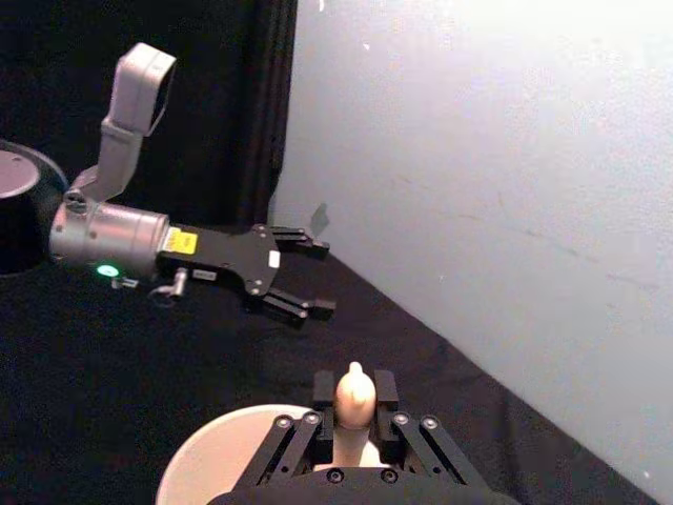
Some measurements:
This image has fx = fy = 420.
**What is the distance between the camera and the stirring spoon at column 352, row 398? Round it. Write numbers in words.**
fourteen centimetres

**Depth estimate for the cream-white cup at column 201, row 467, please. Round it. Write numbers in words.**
twenty-four centimetres

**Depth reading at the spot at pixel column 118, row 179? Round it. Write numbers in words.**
twenty-eight centimetres

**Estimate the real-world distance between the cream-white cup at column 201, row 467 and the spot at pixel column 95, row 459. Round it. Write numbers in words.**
eleven centimetres

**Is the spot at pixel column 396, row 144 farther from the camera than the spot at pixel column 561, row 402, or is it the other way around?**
the spot at pixel column 396, row 144

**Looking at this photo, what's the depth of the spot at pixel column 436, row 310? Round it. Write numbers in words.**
fifty-eight centimetres

